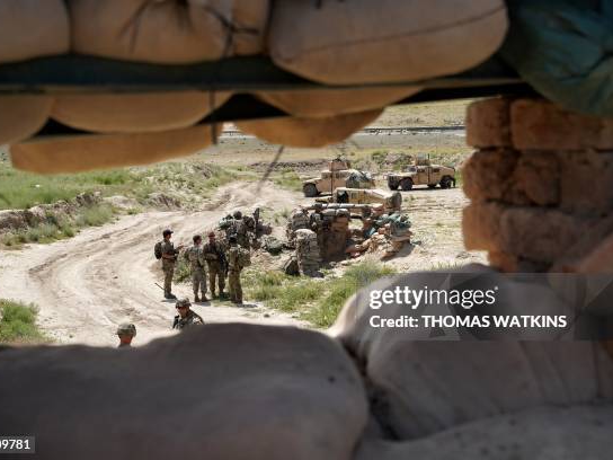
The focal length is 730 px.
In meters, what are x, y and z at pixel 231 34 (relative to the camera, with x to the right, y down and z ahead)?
(-0.28, -0.72, 2.72)

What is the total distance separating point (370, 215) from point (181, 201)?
8.67m

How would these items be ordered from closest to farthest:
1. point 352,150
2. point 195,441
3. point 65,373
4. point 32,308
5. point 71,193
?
point 195,441 → point 65,373 → point 32,308 → point 71,193 → point 352,150

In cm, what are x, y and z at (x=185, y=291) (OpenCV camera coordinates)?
(-243, 123, 1466)

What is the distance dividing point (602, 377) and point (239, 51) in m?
2.21

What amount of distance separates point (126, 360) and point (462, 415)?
151 centimetres

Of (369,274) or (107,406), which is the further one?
(369,274)

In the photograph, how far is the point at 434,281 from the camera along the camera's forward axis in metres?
3.90

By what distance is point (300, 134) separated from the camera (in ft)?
11.7

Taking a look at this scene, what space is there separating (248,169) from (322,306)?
73.9ft

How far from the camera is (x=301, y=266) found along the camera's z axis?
15.9m

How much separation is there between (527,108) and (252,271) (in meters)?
12.8

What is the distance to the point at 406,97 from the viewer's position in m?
3.62

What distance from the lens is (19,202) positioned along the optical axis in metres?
19.3

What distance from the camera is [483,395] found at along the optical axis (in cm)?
330

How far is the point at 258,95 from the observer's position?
3.40 metres

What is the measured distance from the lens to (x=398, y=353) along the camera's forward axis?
3500 millimetres

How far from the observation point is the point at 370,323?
392cm

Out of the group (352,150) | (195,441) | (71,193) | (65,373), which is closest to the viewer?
(195,441)

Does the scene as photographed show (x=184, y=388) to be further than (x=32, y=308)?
No

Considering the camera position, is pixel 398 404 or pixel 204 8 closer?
pixel 204 8

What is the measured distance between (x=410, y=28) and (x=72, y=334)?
9.88 metres

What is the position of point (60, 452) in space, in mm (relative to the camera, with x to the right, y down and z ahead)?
(-904, 817, 2682)
